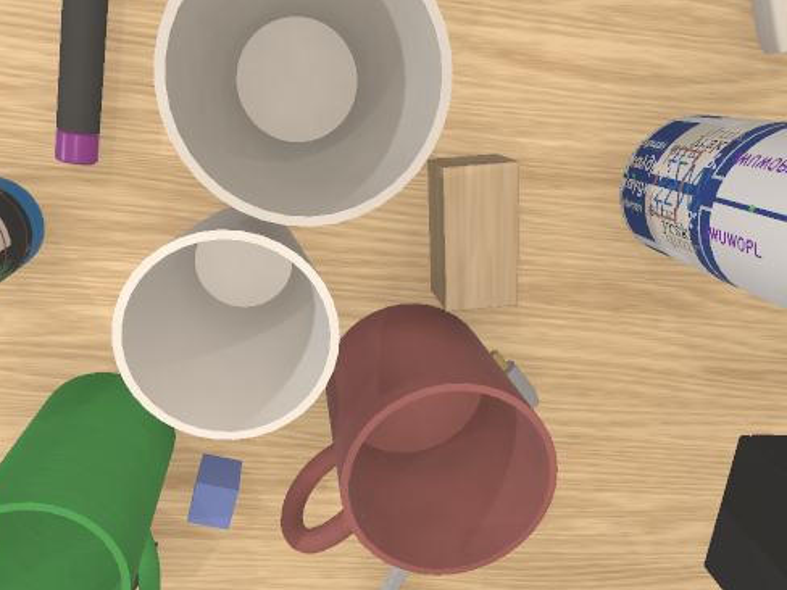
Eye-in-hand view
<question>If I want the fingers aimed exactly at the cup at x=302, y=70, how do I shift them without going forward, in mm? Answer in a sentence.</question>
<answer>For a straight-on approach to the cup at x=302, y=70, shift the end effector 12 mm to the left and 57 mm up.</answer>
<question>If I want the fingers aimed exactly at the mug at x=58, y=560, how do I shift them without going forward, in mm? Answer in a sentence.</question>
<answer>For a straight-on approach to the mug at x=58, y=560, shift the end effector 118 mm to the left and 143 mm down.</answer>
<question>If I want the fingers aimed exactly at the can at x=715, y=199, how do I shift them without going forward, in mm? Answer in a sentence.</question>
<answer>For a straight-on approach to the can at x=715, y=199, shift the end effector 140 mm to the right and 12 mm up.</answer>
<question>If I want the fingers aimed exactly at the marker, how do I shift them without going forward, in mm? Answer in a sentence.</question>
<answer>For a straight-on approach to the marker, shift the end effector 96 mm to the left and 79 mm up.</answer>
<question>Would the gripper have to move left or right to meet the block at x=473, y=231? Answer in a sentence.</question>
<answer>With respect to the fingers, the block at x=473, y=231 is located on the right.</answer>
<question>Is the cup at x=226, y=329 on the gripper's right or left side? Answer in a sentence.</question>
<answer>Aligning the TCP with the cup at x=226, y=329 requires a shift to the left.</answer>
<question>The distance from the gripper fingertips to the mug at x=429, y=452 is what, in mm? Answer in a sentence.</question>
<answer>Distance from the claw tips to the mug at x=429, y=452 is estimated at 249 mm.</answer>
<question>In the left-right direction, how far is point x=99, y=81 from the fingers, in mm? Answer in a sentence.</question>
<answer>Lining my fingers up with point x=99, y=81 takes a sideways move of 95 mm to the left.</answer>
